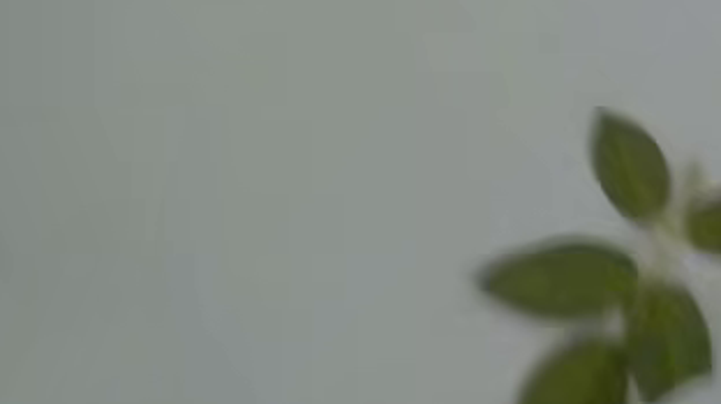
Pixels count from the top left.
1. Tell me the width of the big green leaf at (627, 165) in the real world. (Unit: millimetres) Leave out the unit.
27
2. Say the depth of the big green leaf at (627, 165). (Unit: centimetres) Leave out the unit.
35.5
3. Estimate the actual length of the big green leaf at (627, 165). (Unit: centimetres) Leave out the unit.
4.4
